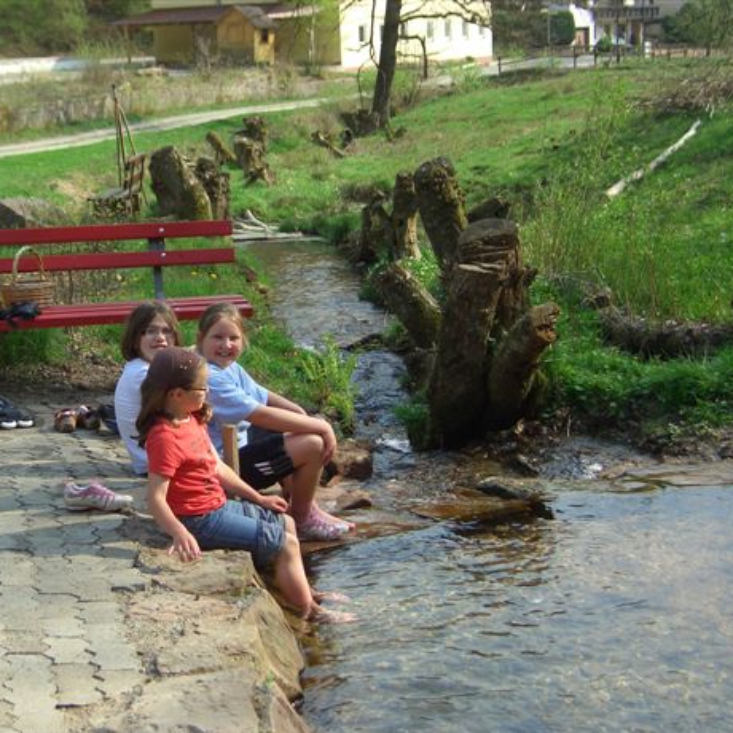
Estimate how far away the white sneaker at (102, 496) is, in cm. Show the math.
Opposite edges: (63, 494), (133, 499)
Real size parallel to the image plane ≈ 36.1 cm
Apparent size = √((133 − 63)² + (499 − 494)²) = 70 px
Focal length ≈ 1410 px
Depth = focal length × real size ÷ apparent size = 1410 × 36.1 ÷ 70 = 727.2 cm
